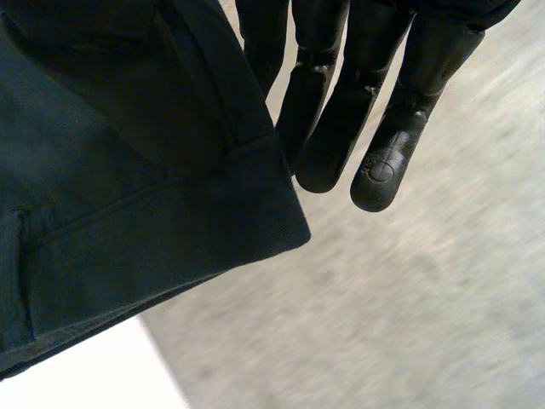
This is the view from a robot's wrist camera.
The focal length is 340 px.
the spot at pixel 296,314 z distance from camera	69 centimeters
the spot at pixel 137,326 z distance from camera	74 centimeters
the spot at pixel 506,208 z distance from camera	65 centimeters
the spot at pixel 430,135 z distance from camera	71 centimeters
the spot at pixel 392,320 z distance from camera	65 centimeters
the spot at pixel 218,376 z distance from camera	70 centimeters
